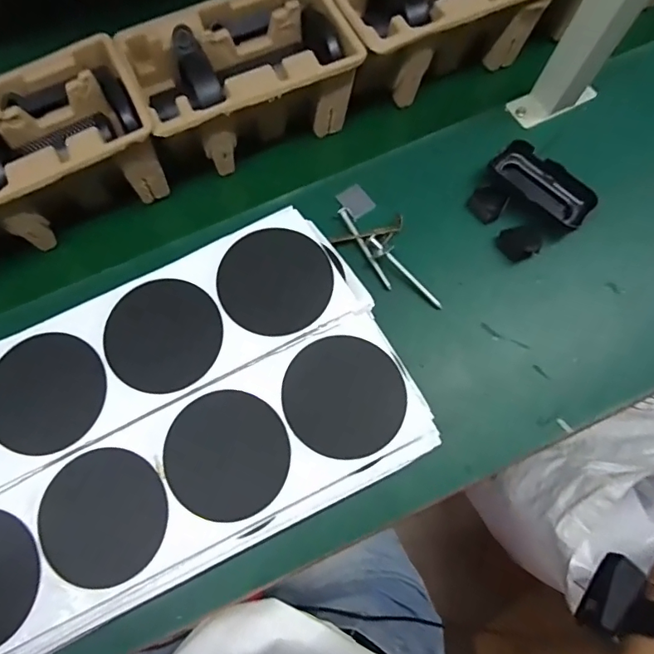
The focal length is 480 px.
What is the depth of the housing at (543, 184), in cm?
50.6
